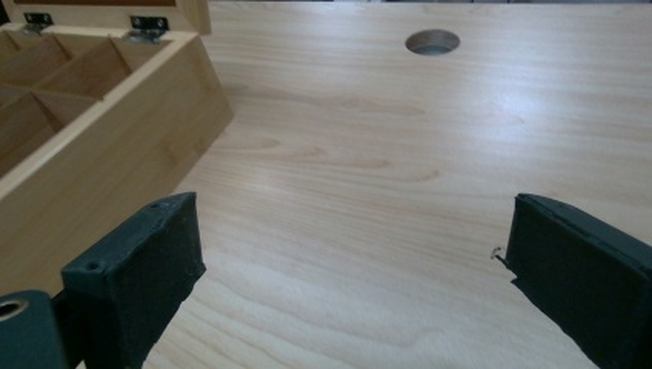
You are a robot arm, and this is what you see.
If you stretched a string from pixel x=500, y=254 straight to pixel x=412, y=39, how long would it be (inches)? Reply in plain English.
Straight-line distance, pixel x=500, y=254 to pixel x=412, y=39: 9.5 inches.
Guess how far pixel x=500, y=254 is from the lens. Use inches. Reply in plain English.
Pixel x=500, y=254 sits 6.8 inches from the camera.
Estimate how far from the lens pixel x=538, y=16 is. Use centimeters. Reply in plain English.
The camera sees pixel x=538, y=16 at a depth of 31.5 centimeters.
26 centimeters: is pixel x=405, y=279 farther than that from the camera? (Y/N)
N
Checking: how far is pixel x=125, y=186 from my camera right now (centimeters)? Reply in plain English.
From the viewpoint of this photo, pixel x=125, y=186 is 20.4 centimeters away.
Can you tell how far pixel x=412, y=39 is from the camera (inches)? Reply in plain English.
Looking through the camera, pixel x=412, y=39 is about 13.1 inches away.
